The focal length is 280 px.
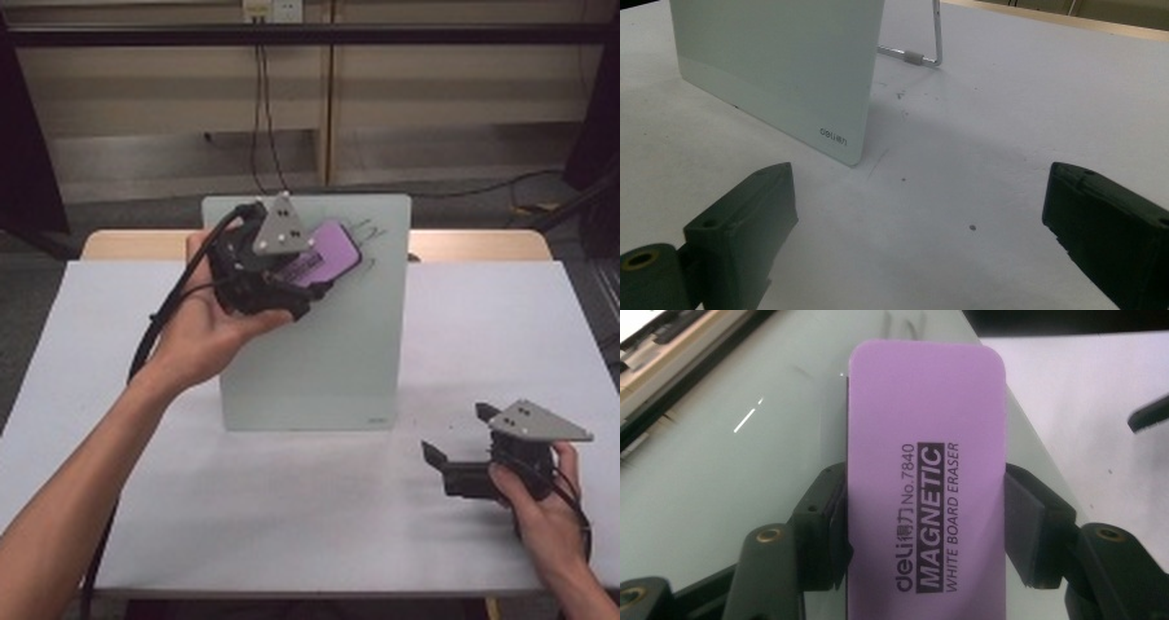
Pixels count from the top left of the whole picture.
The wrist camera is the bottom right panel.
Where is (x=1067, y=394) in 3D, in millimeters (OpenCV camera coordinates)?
(232, -95, 375)

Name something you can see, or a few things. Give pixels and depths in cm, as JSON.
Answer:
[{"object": "eraser", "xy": [924, 426], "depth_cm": 8.9}]

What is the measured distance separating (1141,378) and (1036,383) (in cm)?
11.7

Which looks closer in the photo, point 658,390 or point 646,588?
point 646,588

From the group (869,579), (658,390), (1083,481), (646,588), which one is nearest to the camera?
(646,588)

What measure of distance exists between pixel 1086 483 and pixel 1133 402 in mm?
128

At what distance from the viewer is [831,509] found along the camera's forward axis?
0.243ft

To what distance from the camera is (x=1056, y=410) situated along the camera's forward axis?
0.37m

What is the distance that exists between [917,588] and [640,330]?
1810mm

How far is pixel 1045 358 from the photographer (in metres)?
0.43

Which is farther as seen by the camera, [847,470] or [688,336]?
[688,336]

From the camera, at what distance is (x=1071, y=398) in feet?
1.21

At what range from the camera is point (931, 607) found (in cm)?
8.6

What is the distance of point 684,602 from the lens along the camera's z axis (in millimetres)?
62

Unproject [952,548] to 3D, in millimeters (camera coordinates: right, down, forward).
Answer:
(18, 26, 88)

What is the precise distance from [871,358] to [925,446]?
0.03m

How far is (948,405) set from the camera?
0.09 metres

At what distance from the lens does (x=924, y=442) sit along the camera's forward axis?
0.290 ft
